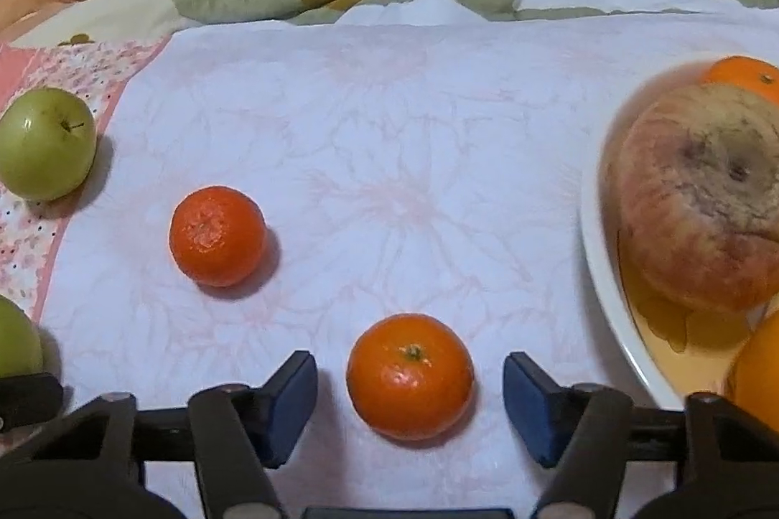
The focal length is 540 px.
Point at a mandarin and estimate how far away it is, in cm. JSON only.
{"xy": [410, 378], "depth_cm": 14.4}
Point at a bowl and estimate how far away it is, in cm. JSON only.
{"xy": [609, 283], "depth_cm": 15.0}
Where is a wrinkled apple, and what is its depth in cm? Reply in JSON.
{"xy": [722, 197], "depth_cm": 12.9}
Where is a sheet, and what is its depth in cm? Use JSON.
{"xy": [401, 118], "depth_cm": 23.6}
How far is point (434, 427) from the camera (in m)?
0.148
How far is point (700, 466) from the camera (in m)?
0.063
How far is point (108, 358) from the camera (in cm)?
18.1
